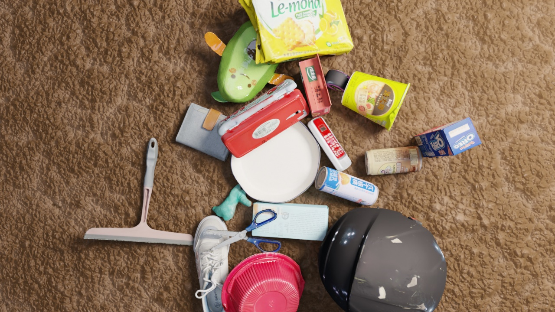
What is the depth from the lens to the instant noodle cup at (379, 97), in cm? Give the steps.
Edges: (347, 83), (400, 107)
Actual size across the view ≈ 13.0 cm
Size in pixels = √((400 - 347)² + (107 - 83)²) = 58 px
Focal length ≈ 400 px
Distance = focal length × actual size / size in pixels = 400 × 13.0 / 58 = 89.7 cm
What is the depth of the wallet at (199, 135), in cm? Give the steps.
Edges: (177, 132), (229, 154)
Actual size across the view ≈ 13.2 cm
Size in pixels = √((229 - 177)² + (154 - 132)²) = 56 px
Distance = focal length × actual size / size in pixels = 400 × 13.2 / 56 = 94.3 cm
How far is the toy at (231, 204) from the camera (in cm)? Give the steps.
Edges: (217, 215), (245, 192)
Actual size across the view ≈ 8.5 cm
Size in pixels = √((245 - 217)² + (215 - 192)²) = 36 px
Distance = focal length × actual size / size in pixels = 400 × 8.5 / 36 = 94.4 cm
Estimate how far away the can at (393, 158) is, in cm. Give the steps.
Edges: (365, 163), (422, 158)
Actual size across the view ≈ 12.8 cm
Size in pixels = √((422 - 365)² + (163 - 158)²) = 57 px
Distance = focal length × actual size / size in pixels = 400 × 12.8 / 57 = 89.8 cm
